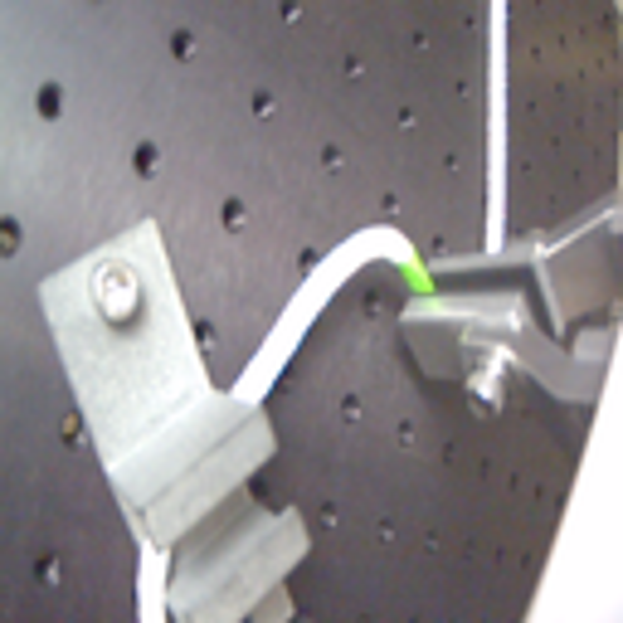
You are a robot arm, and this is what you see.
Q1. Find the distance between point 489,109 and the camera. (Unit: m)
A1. 0.196 metres

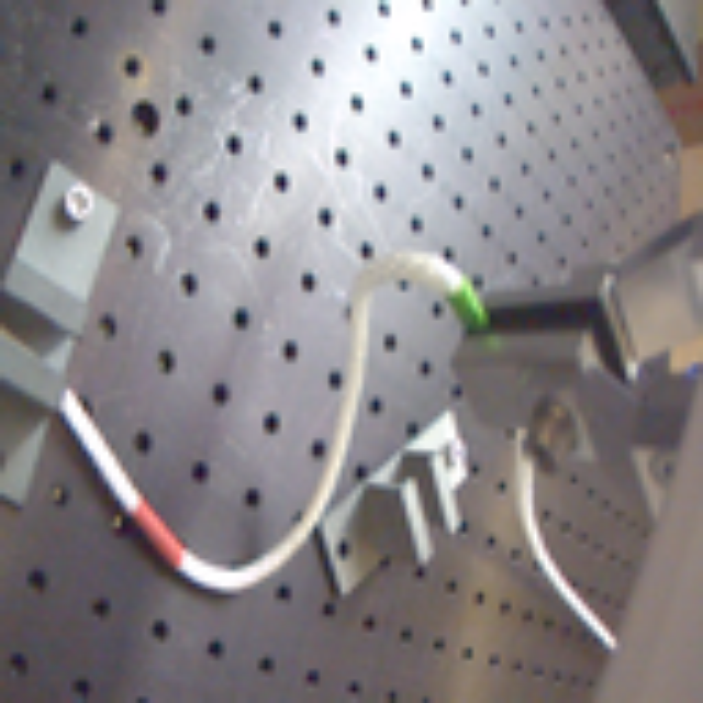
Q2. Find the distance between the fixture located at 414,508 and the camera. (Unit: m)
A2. 0.244 metres

